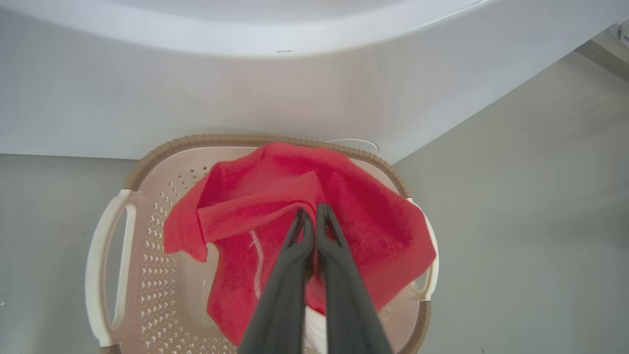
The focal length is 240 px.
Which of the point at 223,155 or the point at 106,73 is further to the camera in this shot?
the point at 223,155

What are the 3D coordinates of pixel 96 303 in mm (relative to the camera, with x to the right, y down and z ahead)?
(-158, 94, 163)

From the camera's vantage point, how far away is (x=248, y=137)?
24.7cm

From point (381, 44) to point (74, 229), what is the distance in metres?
0.39

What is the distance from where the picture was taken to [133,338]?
199 millimetres

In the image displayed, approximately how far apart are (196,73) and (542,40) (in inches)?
9.82

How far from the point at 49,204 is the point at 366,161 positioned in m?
0.38

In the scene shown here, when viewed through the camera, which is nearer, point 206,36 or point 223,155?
point 206,36

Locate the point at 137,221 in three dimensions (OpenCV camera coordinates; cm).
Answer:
(-17.2, 4.8, 22.7)

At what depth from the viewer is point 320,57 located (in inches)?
6.60

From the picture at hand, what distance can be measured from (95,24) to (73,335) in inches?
12.42

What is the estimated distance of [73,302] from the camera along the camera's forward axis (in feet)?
0.82

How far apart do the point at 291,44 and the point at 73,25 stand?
0.13 metres

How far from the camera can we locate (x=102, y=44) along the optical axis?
13.8cm

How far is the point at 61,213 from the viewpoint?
272mm

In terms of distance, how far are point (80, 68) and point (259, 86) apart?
119 mm

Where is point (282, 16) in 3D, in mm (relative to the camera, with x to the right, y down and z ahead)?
(-21, -100, 150)

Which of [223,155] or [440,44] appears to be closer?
[440,44]

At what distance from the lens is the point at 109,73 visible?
0.515 ft

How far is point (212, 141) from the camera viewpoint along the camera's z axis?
0.23 metres

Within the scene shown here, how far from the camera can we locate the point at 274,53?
0.17 metres
